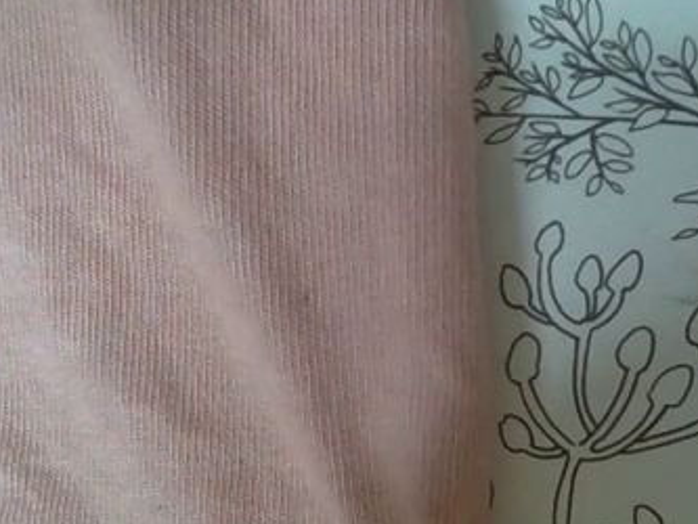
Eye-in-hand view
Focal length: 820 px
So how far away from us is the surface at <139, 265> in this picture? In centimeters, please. 10.1 cm.
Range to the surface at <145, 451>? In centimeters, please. 10.3 cm.
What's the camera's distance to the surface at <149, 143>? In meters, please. 0.096 m.
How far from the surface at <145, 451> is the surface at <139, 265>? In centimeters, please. 2.3 cm.
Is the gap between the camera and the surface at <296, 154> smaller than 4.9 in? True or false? True.
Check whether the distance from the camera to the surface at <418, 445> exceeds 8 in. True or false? False.
